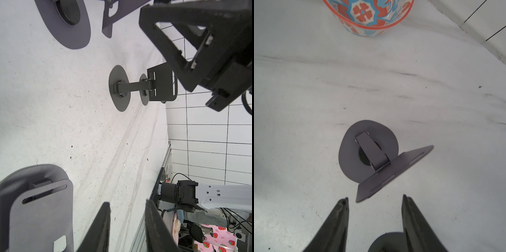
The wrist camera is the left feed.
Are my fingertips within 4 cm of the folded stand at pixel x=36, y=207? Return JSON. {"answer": false}
